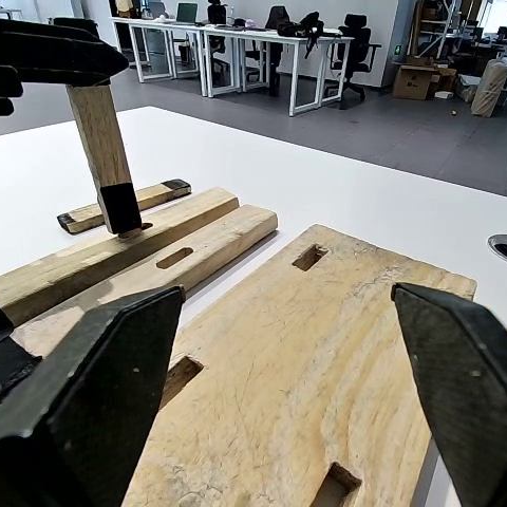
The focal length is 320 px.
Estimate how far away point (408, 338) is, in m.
0.090
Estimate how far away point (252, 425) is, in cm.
14.5
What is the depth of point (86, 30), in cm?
18.6
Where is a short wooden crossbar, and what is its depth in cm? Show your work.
Position in the image: (99, 132)
Endpoints: (88, 163), (125, 153)
Size in pixels = sqrt((125 - 88)^2 + (163 - 153)^2) = 38 px
True size: about 2.6 cm
Distance from the camera = focal length * true size / size in pixels = 320 * 2.6 / 38 = 21.9 cm
